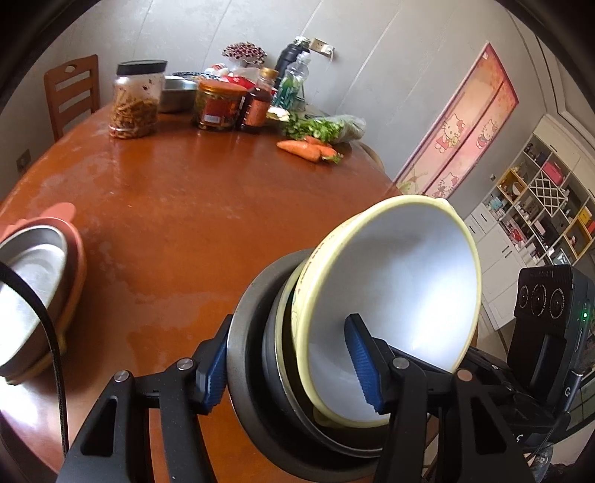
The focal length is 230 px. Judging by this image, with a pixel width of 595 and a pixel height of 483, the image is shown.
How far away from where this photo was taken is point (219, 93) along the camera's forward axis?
1.064ft

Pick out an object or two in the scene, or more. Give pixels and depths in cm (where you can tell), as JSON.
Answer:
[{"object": "metal bowl", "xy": [242, 357], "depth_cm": 9.3}, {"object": "orange-rimmed dish", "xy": [61, 213]}, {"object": "counter", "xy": [179, 208], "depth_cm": 22.4}, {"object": "yellow bowl", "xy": [402, 282], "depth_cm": 13.5}]

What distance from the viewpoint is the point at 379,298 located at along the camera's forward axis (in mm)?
136

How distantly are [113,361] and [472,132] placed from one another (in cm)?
238.9

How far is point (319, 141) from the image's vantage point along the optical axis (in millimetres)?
474

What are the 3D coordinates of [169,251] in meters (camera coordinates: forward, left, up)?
(0.188, 0.116, 0.008)

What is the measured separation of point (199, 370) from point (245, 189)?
0.26 meters

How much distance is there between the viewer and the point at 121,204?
19.3 cm

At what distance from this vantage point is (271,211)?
284 mm

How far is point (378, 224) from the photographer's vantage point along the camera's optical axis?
11.0cm

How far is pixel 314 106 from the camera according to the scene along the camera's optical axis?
1.07 metres

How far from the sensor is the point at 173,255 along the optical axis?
0.19 m

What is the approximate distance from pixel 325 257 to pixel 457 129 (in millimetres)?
2072

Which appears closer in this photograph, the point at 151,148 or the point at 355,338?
the point at 355,338

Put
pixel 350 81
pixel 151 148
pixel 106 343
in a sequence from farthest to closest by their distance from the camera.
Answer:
pixel 350 81 → pixel 151 148 → pixel 106 343

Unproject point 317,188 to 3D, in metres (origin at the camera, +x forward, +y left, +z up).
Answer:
(0.373, -0.037, 0.120)

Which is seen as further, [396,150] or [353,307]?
[396,150]

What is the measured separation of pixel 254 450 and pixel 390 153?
177.4 cm
